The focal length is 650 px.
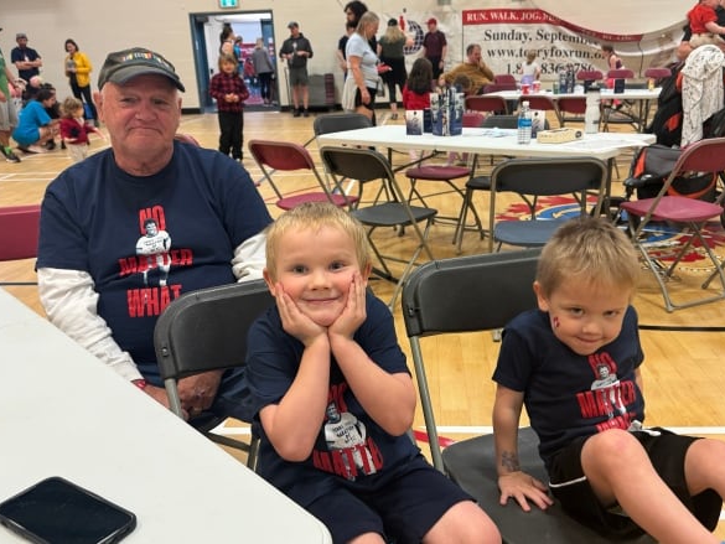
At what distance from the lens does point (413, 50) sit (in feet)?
50.6

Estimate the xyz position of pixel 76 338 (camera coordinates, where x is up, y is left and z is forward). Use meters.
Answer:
(-0.18, 0.77, 1.80)

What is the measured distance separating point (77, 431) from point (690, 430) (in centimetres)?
235

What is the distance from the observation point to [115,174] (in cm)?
194

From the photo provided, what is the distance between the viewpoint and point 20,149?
11291mm

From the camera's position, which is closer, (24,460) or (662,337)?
(24,460)

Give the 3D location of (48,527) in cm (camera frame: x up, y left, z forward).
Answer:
(-30, 37, 79)

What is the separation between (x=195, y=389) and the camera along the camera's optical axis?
1838 millimetres

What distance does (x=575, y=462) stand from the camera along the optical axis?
1.38 metres

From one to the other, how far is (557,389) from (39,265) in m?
1.42

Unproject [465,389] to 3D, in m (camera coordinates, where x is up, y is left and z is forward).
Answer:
(-0.54, -0.48, 2.99)

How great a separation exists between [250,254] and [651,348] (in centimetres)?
229

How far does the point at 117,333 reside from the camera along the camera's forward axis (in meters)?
1.92

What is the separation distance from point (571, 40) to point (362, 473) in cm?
1550

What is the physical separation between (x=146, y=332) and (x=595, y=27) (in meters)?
15.2

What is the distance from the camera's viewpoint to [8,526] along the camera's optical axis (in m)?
0.81

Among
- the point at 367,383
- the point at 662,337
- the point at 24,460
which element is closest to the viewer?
the point at 24,460

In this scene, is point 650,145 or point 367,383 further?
point 650,145

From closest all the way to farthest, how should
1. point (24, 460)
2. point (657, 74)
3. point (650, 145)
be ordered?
point (24, 460), point (650, 145), point (657, 74)

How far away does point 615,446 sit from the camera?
129 cm

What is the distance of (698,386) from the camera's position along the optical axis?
2894mm

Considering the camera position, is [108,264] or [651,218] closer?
[108,264]

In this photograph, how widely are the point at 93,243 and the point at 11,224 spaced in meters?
0.80
